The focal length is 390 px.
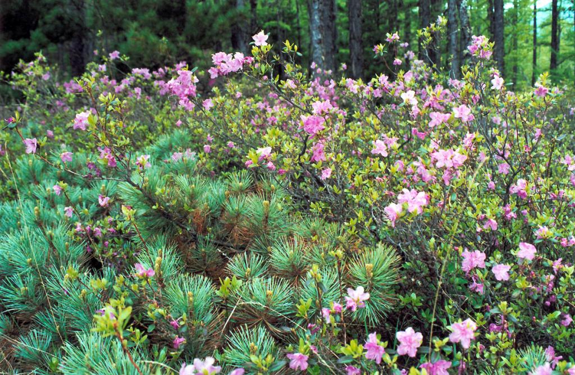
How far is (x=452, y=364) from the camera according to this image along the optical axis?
4.66 feet

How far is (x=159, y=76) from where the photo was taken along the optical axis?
6.10 meters

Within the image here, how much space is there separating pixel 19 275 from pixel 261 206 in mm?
1430

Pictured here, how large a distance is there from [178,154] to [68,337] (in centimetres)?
183

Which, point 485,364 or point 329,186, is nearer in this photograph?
point 485,364

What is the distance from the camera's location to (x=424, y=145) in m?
2.41

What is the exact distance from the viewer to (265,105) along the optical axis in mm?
5027

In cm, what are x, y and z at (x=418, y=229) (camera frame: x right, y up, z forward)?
(68, -22, 199)

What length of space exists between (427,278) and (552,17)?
19.5 metres

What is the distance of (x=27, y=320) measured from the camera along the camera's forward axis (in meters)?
2.11

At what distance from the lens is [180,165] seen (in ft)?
11.0

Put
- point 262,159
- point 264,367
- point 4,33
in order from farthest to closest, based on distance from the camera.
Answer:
point 4,33, point 262,159, point 264,367

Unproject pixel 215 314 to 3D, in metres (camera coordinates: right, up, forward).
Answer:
(-0.34, -0.61, 1.84)

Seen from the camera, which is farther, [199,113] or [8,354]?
[199,113]

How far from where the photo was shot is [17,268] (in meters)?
2.26

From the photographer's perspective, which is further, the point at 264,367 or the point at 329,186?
the point at 329,186

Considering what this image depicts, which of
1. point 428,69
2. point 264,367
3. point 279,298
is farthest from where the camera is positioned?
point 428,69

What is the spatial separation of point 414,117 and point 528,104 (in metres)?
0.68

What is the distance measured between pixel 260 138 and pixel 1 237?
2.27 meters

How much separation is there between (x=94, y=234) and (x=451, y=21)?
9419mm

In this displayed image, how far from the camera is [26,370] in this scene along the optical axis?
1753 mm

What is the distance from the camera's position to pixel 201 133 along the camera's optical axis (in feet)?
13.5

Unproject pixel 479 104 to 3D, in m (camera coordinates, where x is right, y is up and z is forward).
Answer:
(1.30, 0.56, 2.60)
